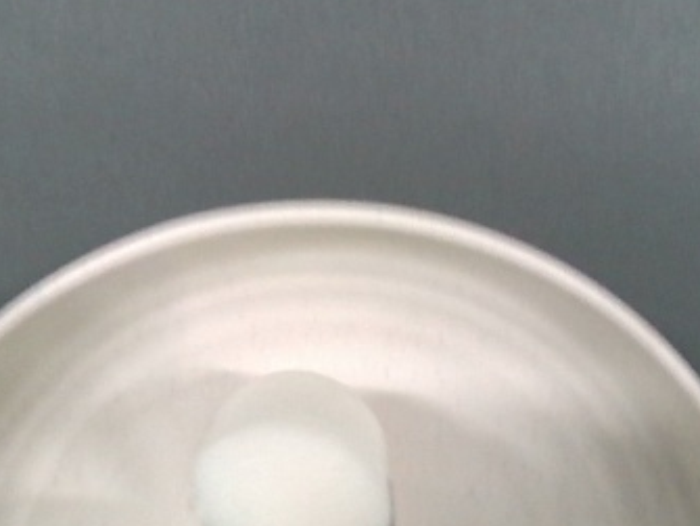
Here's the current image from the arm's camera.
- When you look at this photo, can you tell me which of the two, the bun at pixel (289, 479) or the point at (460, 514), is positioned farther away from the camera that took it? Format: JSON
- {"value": "point at (460, 514)"}
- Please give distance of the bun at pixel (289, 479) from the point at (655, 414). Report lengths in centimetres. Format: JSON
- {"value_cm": 8.8}
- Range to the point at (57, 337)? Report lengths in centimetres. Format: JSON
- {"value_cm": 17.0}
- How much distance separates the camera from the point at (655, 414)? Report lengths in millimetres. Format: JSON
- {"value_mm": 174}
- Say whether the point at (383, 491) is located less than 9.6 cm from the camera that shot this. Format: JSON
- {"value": false}
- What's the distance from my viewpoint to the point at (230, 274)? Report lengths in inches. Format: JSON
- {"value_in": 6.8}
